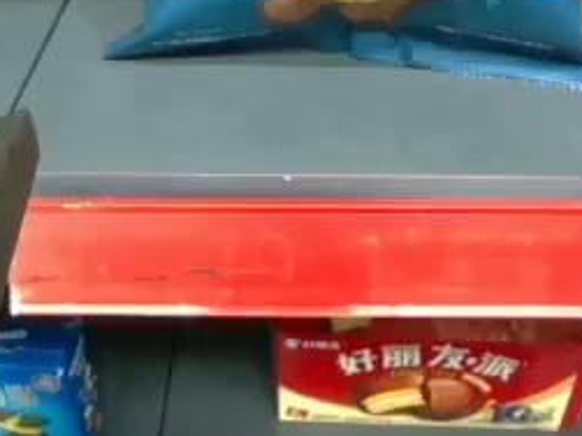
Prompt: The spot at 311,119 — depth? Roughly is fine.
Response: 29 cm

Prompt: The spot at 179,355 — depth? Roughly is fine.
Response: 69 cm

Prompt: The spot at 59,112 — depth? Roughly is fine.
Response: 29 cm

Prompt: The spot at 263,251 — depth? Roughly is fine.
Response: 26 cm

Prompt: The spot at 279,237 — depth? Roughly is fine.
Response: 26 cm

